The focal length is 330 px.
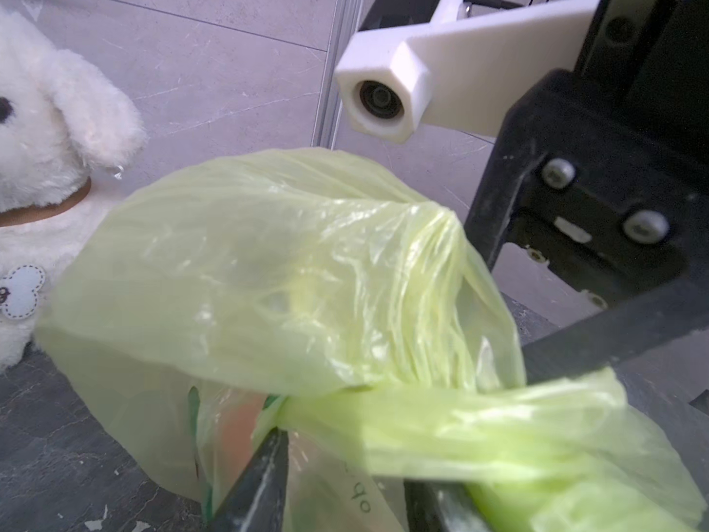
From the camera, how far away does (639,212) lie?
2.76 inches

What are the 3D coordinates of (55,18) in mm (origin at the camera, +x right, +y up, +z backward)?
(-313, 241, -329)

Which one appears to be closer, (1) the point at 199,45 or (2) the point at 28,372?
(2) the point at 28,372

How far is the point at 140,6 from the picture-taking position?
379 millimetres

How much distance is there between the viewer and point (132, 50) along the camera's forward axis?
391 mm

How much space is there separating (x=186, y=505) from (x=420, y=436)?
21.2 cm

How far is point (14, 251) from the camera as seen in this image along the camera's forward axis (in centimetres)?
20.8

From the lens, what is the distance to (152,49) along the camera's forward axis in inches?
15.96

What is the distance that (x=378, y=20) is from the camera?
0.122 m

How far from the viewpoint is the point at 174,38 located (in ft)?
1.375

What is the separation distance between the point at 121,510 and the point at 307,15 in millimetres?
651

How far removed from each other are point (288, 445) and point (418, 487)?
0.036 meters

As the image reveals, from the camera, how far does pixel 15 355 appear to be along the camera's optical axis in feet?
0.754

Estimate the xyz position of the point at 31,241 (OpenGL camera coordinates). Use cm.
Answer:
(-21.8, 1.6, -21.4)

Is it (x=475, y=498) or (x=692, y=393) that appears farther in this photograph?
(x=692, y=393)

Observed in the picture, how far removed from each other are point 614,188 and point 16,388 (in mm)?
348
